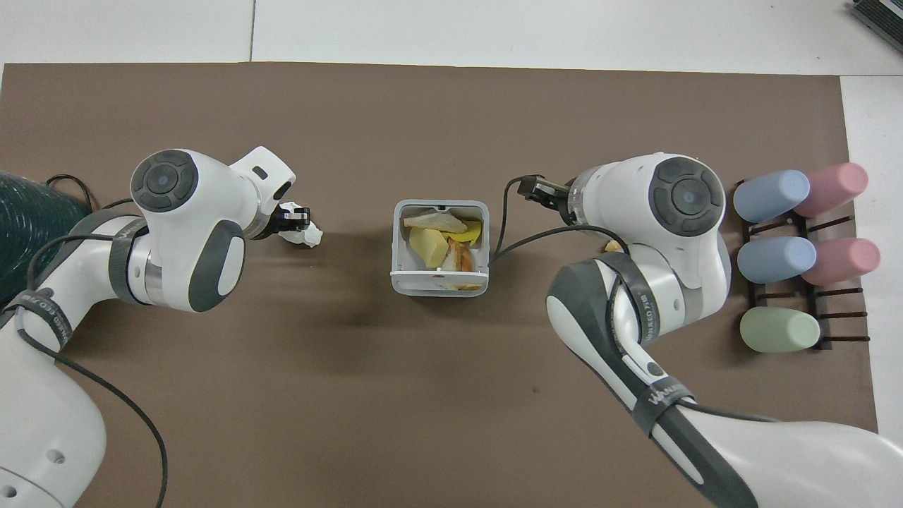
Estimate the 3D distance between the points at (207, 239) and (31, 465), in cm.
25.2
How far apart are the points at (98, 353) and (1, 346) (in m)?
0.490
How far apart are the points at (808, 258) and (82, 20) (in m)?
1.375
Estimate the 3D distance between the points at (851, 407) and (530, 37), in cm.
88.9
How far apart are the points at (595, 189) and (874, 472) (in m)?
0.321
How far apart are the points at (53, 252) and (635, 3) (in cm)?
113.4
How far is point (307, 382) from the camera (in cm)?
84.9
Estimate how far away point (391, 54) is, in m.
0.935
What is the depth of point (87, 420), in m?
0.398
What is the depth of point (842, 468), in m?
0.335
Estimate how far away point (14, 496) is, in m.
0.343
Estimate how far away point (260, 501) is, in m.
0.817
